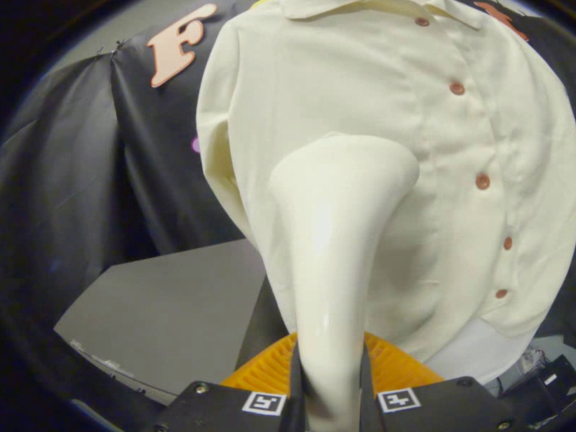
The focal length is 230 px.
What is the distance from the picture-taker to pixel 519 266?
0.16 metres

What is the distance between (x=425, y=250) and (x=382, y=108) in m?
0.14

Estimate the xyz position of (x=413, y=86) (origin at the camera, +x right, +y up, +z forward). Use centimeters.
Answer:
(9.4, 12.7, 14.5)

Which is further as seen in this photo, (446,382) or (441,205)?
(441,205)

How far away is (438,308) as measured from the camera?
0.19 meters

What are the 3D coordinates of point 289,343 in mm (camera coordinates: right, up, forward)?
(-3, -84, 117)

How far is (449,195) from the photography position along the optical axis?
16.2 centimetres

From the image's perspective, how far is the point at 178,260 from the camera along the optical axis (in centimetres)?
42.0

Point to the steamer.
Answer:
[333,255]

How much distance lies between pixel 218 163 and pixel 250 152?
37 millimetres

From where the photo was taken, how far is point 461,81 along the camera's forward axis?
129 millimetres

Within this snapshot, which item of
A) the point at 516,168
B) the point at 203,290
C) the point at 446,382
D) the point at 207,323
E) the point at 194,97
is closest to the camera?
the point at 446,382

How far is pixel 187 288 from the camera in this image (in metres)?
0.30

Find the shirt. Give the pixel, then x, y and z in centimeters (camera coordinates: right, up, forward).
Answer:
(405, 94), at (8.8, 11.8, 14.9)

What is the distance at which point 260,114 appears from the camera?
0.586 ft

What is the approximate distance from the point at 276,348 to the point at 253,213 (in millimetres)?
127

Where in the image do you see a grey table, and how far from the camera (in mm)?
(172, 314), 247 mm

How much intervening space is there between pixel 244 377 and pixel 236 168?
17.5cm

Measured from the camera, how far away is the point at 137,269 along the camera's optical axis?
1.463ft
